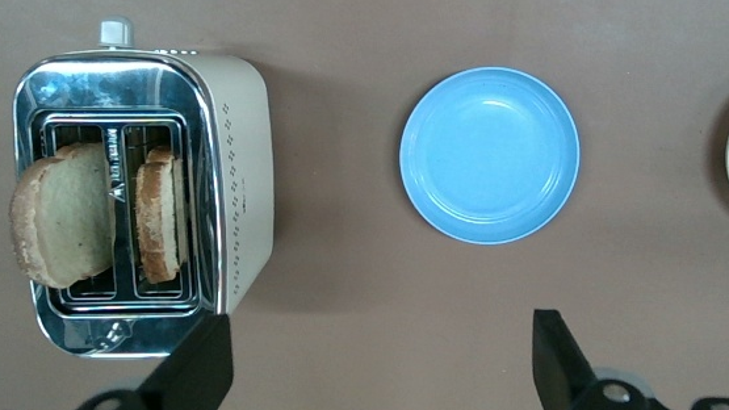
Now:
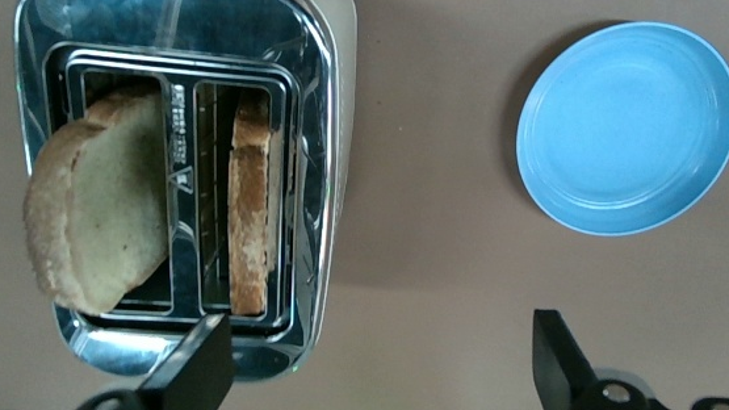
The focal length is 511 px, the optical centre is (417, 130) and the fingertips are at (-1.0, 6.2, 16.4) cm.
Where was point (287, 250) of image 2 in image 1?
[192, 240]
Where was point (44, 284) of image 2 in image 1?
[20, 260]
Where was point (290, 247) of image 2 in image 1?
[194, 238]
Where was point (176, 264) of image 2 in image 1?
[116, 257]
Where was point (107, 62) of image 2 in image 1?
[68, 119]
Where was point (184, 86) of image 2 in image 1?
[116, 129]
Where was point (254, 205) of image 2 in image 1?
[152, 194]
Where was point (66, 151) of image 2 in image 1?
[37, 171]
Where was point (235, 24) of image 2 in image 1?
[144, 86]
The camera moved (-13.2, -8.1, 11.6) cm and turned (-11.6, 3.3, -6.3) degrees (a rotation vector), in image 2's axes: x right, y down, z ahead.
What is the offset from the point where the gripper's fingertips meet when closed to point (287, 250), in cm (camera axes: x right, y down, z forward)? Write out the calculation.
Same point in image 1: (192, 240)
Lens distortion: small
Corrected for the turn = (192, 240) rotated by (11.6, -3.3, 6.3) degrees = (155, 110)
Parallax in y = 110 - 250 = -140 px
Pixels from centre = 110 - 130 = -20 px
Depth = (focal length * move down - pixels from centre * move ahead) / parallax = (511 * (-8.1) - (-20) * 11.6) / (-140) = (-4139.1 - (-232)) / (-140) = -3907.1 / (-140) = 27.9 cm
Right of the camera = (x - centre x) * depth / focal length = (287 - 417) * 27.9 / 511 = -7.1 cm
Down from the camera = (y - centre y) * depth / focal length = (250 - 130) * 27.9 / 511 = 6.6 cm
From the fingertips = (right, down, depth) - fingertips = (-7.1, 6.6, 27.9) - (-1.0, 6.2, 16.4) = (-6.1, 0.4, 11.5) cm
Would the fingertips close on that exact spot? no
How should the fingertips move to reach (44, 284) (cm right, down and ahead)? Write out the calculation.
Same point in image 1: (20, 260)
Lens distortion: small
Corrected for the turn = (20, 260) rotated by (11.6, -3.3, 6.3) degrees = (-26, 111)
Parallax in y = 111 - 284 = -173 px
Pixels from centre = 111 - 130 = -19 px
Depth = (focal length * move down - pixels from centre * move ahead) / parallax = (511 * (-8.1) - (-19) * 11.6) / (-173) = (-4139.1 - (-220.4)) / (-173) = -3918.7 / (-173) = 22.7 cm
Right of the camera: about -16.8 cm
Down from the camera: about 6.9 cm
From the fingertips = (right, down, depth) - fingertips = (-16.8, 6.9, 22.7) - (-1.0, 6.2, 16.4) = (-15.8, 0.7, 6.3) cm
Would the fingertips close on that exact spot? no
